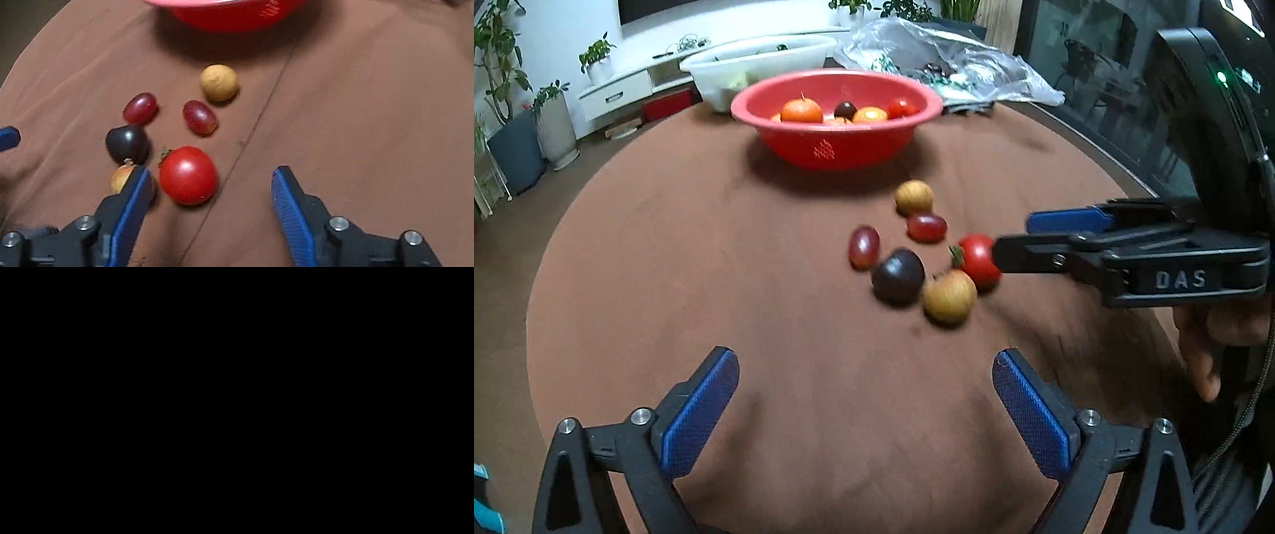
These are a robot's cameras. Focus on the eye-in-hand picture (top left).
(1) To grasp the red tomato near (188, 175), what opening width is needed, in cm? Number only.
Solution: 3.3
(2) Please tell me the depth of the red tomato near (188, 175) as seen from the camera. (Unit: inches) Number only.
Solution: 5.4
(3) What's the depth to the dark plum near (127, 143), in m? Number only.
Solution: 0.163
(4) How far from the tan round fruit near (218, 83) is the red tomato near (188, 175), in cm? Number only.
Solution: 6.7
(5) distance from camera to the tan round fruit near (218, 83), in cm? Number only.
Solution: 17.7
